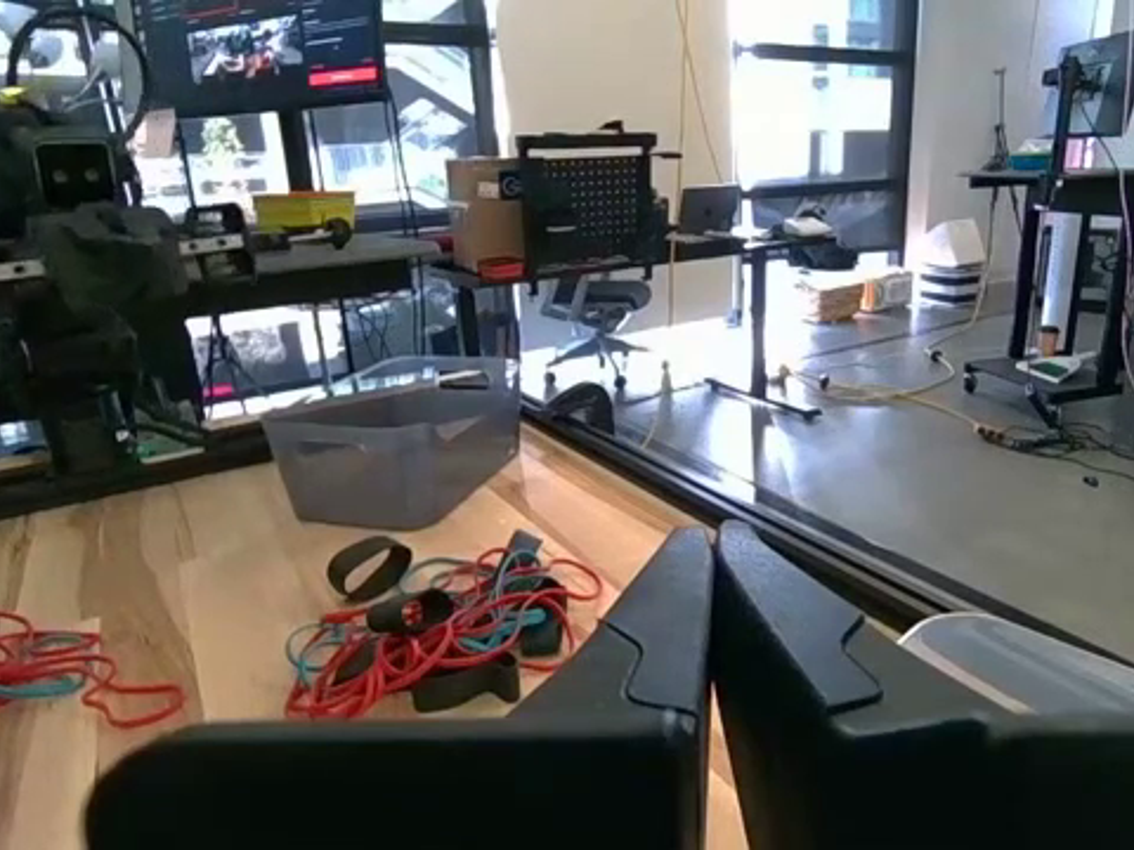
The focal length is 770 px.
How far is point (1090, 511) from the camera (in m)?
2.43
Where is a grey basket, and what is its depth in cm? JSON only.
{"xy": [388, 449], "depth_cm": 52.7}
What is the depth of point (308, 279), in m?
1.00
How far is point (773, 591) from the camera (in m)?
0.08
